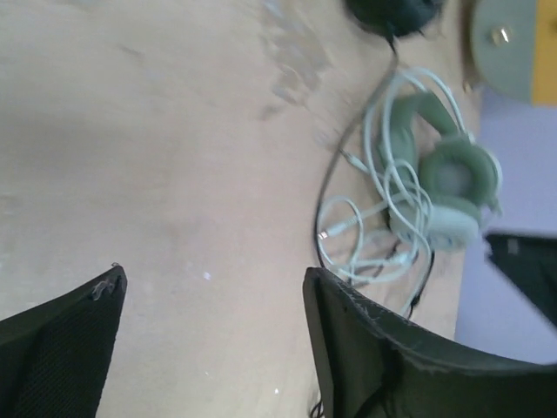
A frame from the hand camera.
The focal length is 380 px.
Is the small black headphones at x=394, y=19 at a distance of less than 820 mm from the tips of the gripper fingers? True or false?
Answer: True
